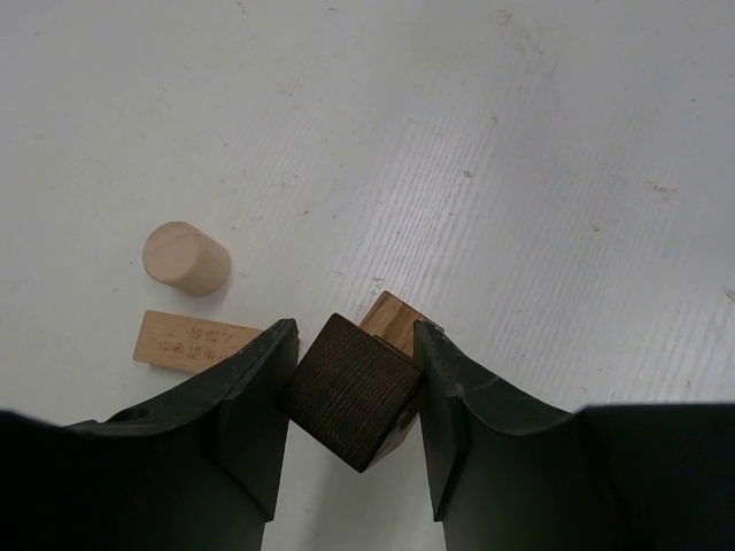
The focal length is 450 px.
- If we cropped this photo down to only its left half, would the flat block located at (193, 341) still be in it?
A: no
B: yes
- B
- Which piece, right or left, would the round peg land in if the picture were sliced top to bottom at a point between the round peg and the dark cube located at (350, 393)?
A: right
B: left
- B
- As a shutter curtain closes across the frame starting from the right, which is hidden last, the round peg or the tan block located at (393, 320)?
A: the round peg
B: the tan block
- A
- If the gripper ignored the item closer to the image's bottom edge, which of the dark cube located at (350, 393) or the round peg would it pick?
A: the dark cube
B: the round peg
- B
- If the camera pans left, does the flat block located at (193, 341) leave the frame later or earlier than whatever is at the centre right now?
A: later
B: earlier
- A
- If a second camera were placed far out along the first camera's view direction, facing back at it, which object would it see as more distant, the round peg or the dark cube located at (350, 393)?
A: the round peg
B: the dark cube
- B
